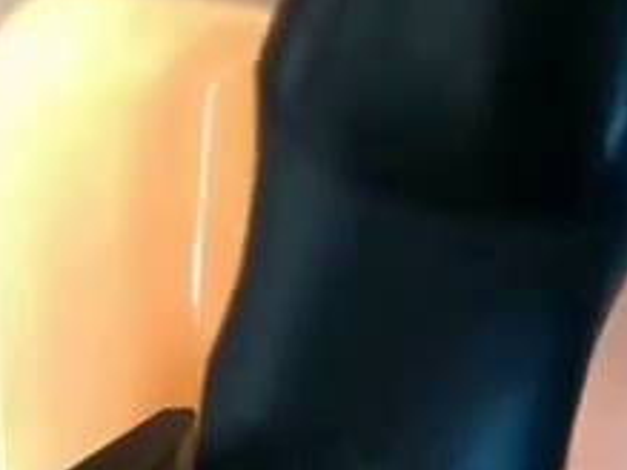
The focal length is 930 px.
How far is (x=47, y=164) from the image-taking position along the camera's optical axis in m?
0.23

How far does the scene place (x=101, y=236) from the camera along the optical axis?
0.834 feet

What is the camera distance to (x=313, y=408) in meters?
0.08

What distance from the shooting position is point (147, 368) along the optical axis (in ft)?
0.95

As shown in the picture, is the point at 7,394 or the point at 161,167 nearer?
the point at 7,394

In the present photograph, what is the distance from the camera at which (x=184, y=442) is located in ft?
0.31

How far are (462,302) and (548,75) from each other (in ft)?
0.07

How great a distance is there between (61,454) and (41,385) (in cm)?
2.7

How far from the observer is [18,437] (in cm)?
24.4

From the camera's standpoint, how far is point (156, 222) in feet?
0.90

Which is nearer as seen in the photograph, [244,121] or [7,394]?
[7,394]

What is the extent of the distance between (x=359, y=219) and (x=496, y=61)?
0.02 metres

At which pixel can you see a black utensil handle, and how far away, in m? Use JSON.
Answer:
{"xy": [428, 276], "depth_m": 0.078}

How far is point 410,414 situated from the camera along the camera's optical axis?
81 millimetres

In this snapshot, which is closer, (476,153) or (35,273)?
(476,153)

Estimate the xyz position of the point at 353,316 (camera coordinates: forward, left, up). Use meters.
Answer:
(0.081, -0.004, -0.007)

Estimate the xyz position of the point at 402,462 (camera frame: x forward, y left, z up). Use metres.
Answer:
(0.083, -0.008, -0.021)
